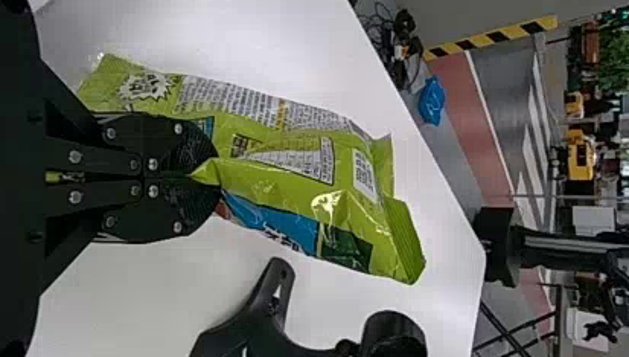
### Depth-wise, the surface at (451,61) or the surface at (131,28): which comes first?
surface at (131,28)

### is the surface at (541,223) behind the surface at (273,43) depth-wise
Yes.

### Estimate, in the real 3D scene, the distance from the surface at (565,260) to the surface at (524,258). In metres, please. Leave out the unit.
0.31

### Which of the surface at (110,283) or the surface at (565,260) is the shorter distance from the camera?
surface at (110,283)

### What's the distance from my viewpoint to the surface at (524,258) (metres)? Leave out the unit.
2.94

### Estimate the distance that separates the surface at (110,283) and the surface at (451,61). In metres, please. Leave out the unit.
3.05

